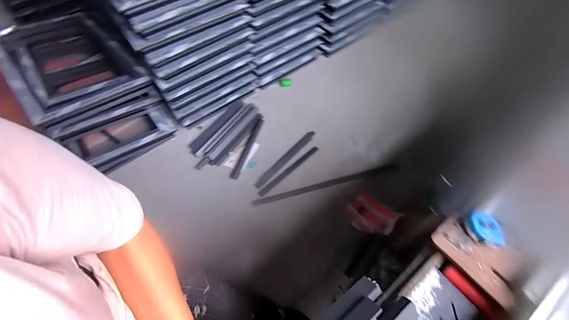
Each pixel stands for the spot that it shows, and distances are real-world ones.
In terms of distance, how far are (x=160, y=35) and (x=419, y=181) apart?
1372mm

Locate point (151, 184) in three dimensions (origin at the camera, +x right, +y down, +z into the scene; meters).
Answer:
(-0.703, 0.127, 1.437)

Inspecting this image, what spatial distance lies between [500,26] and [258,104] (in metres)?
1.40

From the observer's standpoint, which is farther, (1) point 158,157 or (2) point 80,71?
(2) point 80,71

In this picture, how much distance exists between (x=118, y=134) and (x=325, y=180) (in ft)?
3.94

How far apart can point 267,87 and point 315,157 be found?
617 millimetres

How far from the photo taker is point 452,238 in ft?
2.07

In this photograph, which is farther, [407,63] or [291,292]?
[407,63]

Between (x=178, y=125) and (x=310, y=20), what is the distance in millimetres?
1038

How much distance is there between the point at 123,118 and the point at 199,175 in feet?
1.70

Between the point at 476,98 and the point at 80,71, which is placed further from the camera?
the point at 80,71

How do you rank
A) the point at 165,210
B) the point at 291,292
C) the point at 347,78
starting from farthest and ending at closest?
the point at 347,78, the point at 165,210, the point at 291,292

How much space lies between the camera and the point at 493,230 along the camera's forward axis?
2.000ft

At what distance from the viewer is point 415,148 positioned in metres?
1.44

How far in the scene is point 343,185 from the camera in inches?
58.39

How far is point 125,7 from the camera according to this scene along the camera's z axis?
103.9cm

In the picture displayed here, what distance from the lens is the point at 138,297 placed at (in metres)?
0.38

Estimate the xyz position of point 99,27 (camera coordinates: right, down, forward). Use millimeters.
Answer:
(-1198, -858, 1764)

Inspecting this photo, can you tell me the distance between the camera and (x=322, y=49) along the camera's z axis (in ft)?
6.30

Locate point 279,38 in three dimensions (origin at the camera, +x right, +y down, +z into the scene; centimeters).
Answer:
(-3.3, -73.2, 163.7)

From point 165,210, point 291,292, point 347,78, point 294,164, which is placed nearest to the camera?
point 291,292

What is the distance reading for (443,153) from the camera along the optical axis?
4.515 feet

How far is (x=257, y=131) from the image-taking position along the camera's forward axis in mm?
1667
